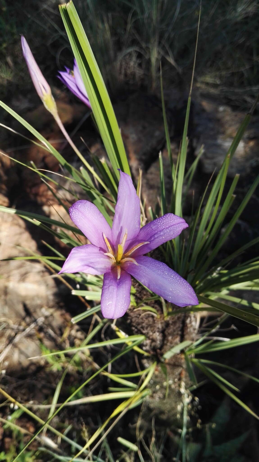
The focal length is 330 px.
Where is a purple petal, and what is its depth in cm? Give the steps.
Position in the image: (126, 211)
Edge pixels: (116, 248), (128, 175)
Size in pixels = sqrt((128 - 116)^2 + (248 - 175)^2) = 74 px
Actual size: about 4.4 cm
Depth = focal length * actual size / size in pixels = 330 * 4.4 / 74 = 19.6 cm
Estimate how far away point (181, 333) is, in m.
0.287
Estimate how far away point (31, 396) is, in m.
0.343
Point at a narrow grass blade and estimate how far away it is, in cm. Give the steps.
Position in the image: (96, 345)
Edge pixels: (28, 358), (144, 337)
Size in pixels = sqrt((144 - 28)^2 + (358 - 337)^2) = 118 px
Actual size: about 8.9 cm
Depth = focal length * actual size / size in pixels = 330 * 8.9 / 118 = 24.9 cm
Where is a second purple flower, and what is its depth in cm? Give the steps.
Position in the image: (74, 82)
Edge pixels: (65, 66), (90, 108)
Size in pixels = sqrt((90 - 65)^2 + (108 - 66)^2) = 49 px
Actual size: about 3.6 cm
Depth = focal length * actual size / size in pixels = 330 * 3.6 / 49 = 24.2 cm
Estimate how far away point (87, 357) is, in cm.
35.9
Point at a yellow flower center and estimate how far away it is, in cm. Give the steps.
Position in the image: (120, 253)
Edge pixels: (110, 258), (147, 241)
Size in pixels = sqrt((147 - 110)^2 + (258 - 241)^2) = 41 px
Actual size: about 2.5 cm
Depth = focal length * actual size / size in pixels = 330 * 2.5 / 41 = 20.1 cm
